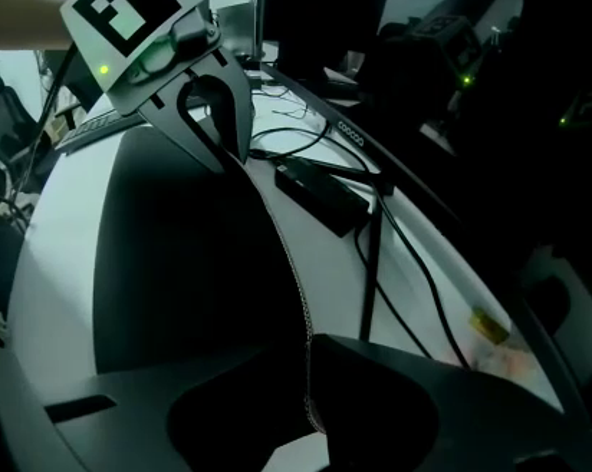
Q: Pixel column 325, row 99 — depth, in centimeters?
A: 22.6 cm
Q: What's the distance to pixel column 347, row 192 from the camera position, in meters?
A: 0.272 m
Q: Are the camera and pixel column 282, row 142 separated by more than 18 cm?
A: Yes
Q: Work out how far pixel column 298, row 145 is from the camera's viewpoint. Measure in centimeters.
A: 37.8 cm
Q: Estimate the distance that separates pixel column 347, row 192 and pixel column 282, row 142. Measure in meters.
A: 0.186 m
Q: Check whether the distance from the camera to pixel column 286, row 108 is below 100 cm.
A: Yes
